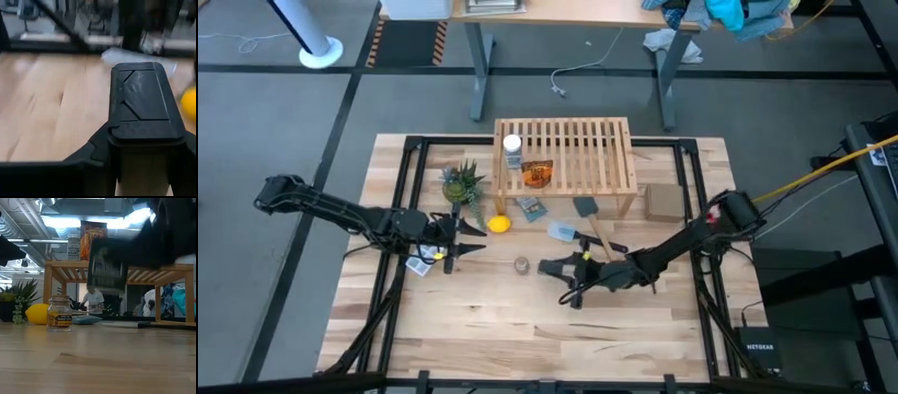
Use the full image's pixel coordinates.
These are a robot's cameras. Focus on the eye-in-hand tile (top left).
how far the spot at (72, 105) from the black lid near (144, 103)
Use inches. around 9.8 in
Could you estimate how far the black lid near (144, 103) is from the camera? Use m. around 0.079 m
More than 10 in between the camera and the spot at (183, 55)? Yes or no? yes
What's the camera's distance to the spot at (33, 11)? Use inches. around 96.1 in
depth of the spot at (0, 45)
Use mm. around 498 mm
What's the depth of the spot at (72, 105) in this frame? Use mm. around 318 mm
